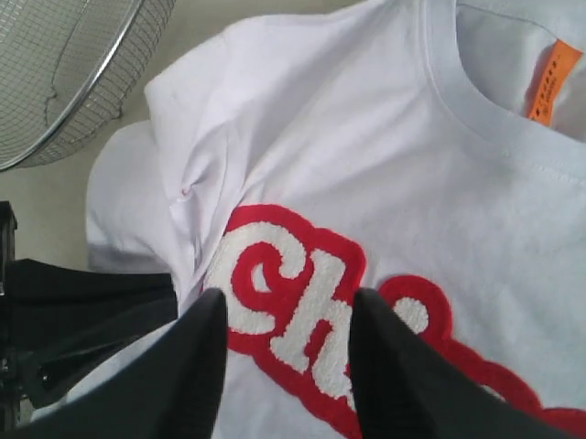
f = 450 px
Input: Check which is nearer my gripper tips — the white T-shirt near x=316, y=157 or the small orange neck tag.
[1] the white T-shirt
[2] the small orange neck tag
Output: 1
